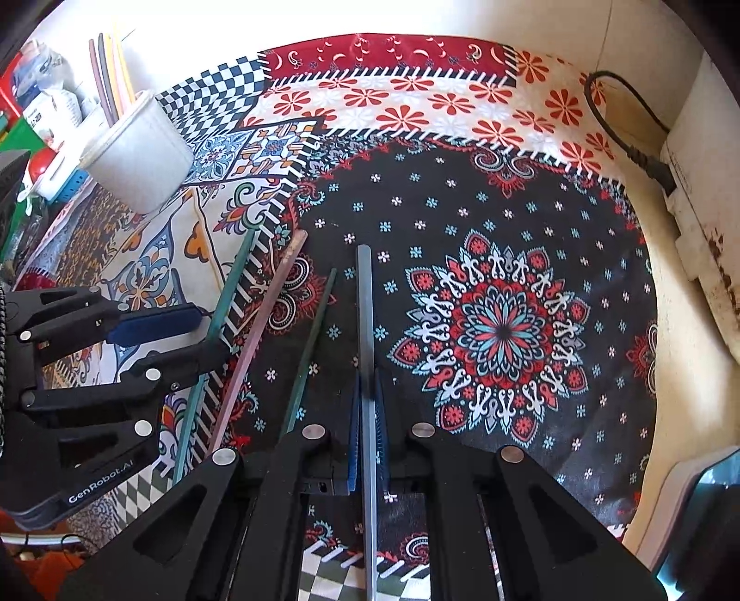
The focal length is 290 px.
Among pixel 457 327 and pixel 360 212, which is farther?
pixel 360 212

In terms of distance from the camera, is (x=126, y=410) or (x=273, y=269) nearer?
(x=126, y=410)

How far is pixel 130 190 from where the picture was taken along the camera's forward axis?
0.170 meters

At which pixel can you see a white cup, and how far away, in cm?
[138,152], 14.9 cm

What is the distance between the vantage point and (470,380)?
0.393 ft

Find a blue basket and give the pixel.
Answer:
[73, 186]

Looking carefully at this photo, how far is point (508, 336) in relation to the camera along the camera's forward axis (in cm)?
12.3

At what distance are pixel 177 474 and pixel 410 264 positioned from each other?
0.597ft

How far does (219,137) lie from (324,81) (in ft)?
0.391

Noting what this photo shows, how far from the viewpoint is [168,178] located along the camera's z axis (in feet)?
0.620

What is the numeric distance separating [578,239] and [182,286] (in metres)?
0.253

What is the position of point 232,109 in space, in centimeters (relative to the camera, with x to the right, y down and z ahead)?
(-14.4, -21.8, 23.9)

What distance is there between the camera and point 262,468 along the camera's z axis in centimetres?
6.4

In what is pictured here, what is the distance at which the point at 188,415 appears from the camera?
0.436ft

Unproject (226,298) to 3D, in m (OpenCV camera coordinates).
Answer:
(-0.078, -0.004, 0.152)

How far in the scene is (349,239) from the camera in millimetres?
153

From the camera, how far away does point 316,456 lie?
70mm

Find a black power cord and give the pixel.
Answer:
(656, 171)

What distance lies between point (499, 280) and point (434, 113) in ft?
0.482

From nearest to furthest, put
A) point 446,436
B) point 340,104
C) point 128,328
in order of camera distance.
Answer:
1. point 446,436
2. point 128,328
3. point 340,104
